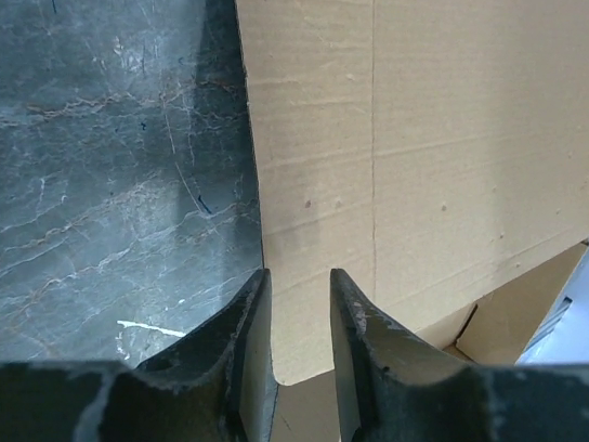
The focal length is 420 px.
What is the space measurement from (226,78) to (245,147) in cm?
3.0

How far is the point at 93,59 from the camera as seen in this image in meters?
0.122

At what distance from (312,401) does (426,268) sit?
0.348 ft

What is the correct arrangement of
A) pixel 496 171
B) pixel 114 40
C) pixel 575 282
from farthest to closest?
1. pixel 575 282
2. pixel 496 171
3. pixel 114 40

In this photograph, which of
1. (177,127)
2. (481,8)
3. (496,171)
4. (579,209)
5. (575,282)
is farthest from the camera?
(575,282)

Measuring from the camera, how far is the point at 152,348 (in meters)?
0.198

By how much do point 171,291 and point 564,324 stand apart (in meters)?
0.891

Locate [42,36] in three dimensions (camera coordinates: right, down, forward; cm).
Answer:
(-6.7, -4.9, 11.2)

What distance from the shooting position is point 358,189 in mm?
179

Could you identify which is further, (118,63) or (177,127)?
(177,127)

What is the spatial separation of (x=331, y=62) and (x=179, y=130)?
0.201 feet

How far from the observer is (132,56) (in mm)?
127

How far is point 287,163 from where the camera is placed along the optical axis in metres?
0.157

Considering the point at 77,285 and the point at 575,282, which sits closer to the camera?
the point at 77,285

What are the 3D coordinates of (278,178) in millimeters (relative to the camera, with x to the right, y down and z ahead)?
(-6, -16, 156)

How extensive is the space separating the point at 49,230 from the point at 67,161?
0.025 m

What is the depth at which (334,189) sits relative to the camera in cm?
17.2

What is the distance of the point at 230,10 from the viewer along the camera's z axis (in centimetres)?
13.7

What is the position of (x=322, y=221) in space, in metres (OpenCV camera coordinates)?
(0.011, 0.000, 0.172)

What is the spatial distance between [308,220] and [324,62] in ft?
0.197

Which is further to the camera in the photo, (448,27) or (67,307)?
(448,27)

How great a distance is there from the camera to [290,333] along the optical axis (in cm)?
17.7

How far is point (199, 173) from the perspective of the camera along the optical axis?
163mm
